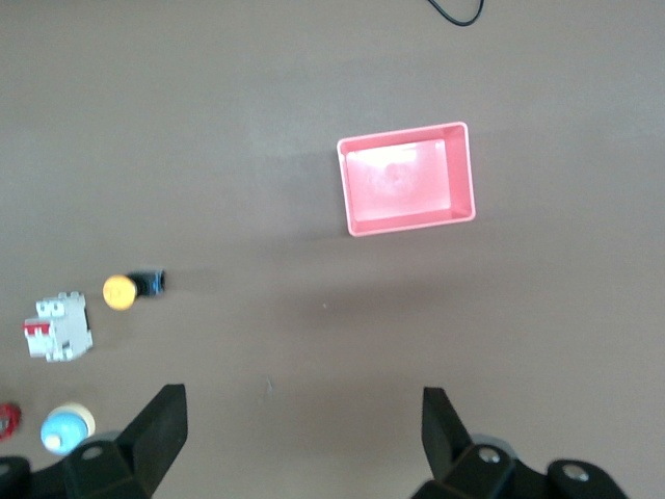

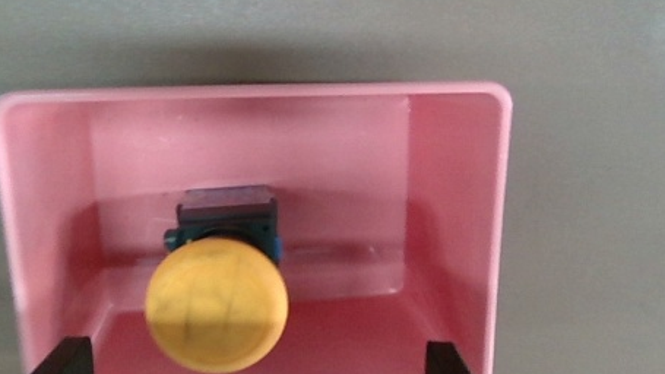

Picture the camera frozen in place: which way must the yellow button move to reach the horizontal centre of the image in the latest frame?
Right.
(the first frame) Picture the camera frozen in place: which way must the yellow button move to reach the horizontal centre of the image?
Right.
